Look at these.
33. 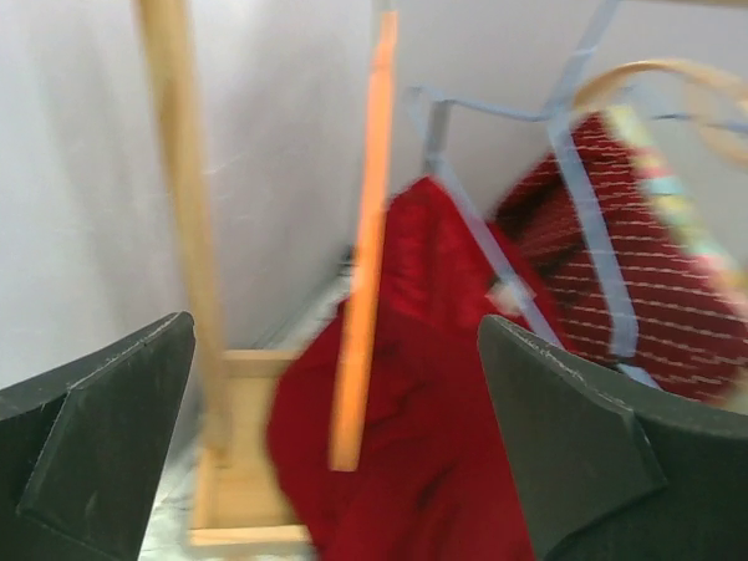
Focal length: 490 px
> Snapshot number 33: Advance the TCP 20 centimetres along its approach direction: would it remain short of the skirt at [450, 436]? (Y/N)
N
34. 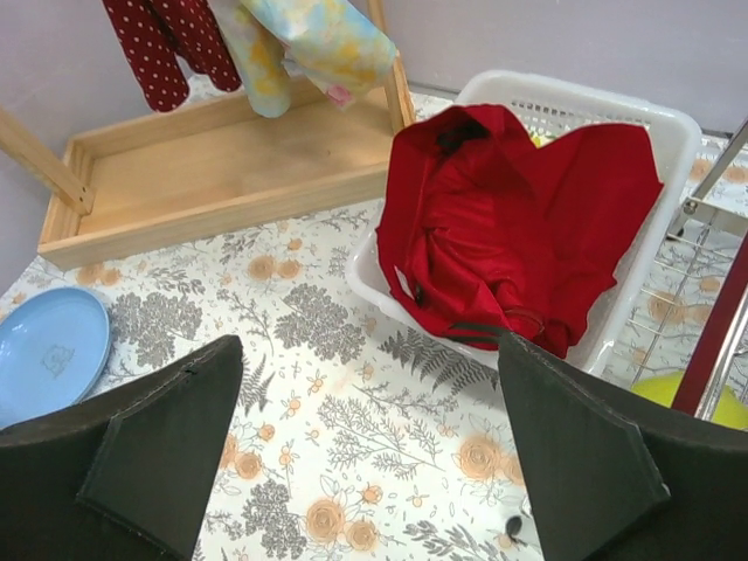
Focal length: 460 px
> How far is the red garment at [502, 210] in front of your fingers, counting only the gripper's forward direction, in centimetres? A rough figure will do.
28
